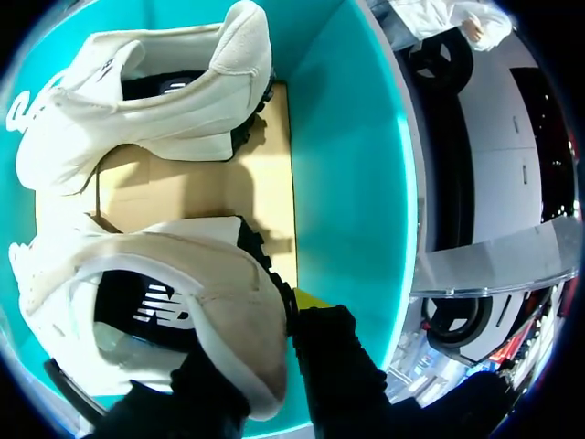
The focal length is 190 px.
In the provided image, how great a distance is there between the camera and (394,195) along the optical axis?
82 mm

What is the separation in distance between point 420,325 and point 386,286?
8.593ft

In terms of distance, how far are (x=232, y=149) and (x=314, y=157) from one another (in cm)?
7.2

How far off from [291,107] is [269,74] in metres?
0.09

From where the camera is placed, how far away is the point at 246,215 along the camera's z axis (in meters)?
0.18

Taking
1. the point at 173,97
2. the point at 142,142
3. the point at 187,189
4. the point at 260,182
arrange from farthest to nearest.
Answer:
the point at 260,182, the point at 187,189, the point at 142,142, the point at 173,97

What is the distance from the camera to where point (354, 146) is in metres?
0.11

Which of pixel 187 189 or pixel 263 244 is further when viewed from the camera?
pixel 263 244

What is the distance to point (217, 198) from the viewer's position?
17.3 centimetres

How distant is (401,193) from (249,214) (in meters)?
0.14

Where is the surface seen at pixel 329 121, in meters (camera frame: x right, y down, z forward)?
(0.032, -0.071, 0.126)

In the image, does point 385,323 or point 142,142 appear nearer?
point 385,323

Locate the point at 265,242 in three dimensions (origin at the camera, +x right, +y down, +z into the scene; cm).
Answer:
(-2.0, 2.4, 19.1)

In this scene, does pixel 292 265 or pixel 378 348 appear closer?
pixel 378 348

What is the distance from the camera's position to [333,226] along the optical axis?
135 mm

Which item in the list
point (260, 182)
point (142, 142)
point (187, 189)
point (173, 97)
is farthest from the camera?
point (260, 182)

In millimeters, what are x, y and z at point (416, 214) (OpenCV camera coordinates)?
(62, -2, 77)

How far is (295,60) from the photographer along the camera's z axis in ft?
0.48

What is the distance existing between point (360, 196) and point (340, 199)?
0.81 inches

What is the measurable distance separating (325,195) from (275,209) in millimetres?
66

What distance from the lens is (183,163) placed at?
0.16m

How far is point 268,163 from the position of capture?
18.8 cm

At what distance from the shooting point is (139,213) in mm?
146
